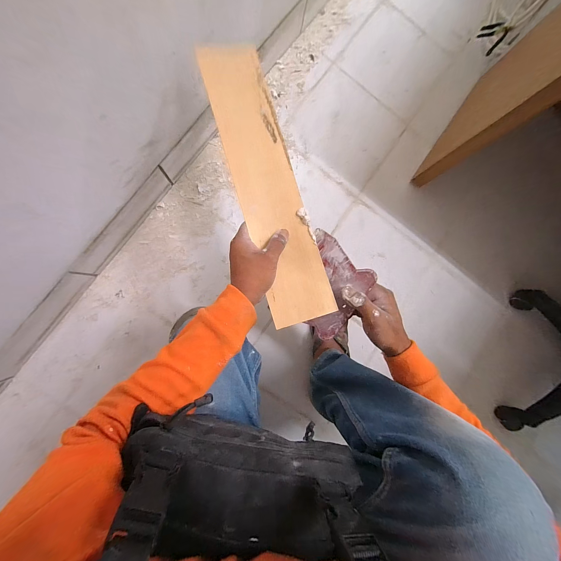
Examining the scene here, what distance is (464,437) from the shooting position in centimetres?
22.9

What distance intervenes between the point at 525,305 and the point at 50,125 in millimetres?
1169

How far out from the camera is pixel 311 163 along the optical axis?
2.294 ft

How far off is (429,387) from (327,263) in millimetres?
223

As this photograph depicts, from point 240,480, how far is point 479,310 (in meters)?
0.860

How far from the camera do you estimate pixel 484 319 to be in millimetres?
759

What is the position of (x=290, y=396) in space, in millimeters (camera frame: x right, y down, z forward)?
(26, 321, 652)

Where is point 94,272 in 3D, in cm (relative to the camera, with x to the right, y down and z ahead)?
(-45.6, -2.0, 57.9)

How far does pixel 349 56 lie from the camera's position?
74.4 centimetres

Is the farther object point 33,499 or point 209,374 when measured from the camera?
point 209,374

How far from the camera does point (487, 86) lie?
0.653 m

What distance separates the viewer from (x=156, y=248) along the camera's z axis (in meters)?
0.625

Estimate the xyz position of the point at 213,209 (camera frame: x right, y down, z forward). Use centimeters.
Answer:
(-18.4, -19.5, 65.3)

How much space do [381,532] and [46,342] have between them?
0.760 metres

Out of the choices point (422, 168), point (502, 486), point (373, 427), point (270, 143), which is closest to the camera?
point (502, 486)

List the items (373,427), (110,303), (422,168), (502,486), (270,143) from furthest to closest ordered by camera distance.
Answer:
(422,168) > (110,303) > (270,143) > (373,427) > (502,486)

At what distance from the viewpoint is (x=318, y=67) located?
2.362 feet

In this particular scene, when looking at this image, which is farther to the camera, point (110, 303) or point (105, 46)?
point (110, 303)

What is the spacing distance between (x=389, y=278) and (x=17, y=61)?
0.790m

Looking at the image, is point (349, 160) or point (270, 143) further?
point (349, 160)

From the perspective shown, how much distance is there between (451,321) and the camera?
2.469ft

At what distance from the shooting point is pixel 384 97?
2.476 ft

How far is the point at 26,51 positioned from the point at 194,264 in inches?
17.31
